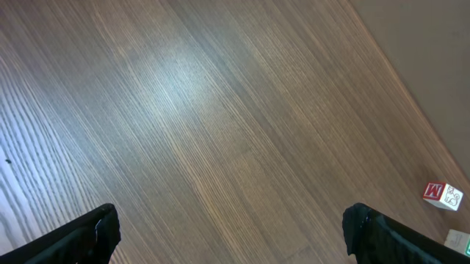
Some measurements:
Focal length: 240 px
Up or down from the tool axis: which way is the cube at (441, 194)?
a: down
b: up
a: down
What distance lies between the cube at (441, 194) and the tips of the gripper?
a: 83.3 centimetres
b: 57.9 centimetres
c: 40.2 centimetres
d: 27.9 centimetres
c: 40.2 centimetres
